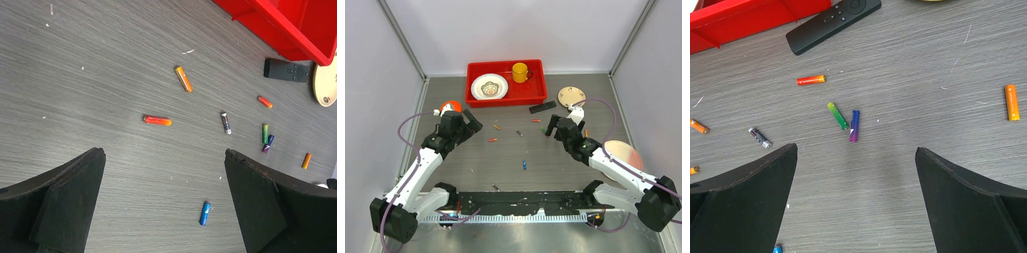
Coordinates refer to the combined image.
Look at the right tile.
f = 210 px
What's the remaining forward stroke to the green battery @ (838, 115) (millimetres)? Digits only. 111
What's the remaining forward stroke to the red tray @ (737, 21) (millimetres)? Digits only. 225
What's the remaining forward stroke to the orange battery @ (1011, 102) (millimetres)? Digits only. 96
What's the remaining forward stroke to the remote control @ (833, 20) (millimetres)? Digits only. 232
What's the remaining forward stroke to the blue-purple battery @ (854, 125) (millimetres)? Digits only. 95
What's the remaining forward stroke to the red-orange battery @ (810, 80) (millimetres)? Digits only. 161
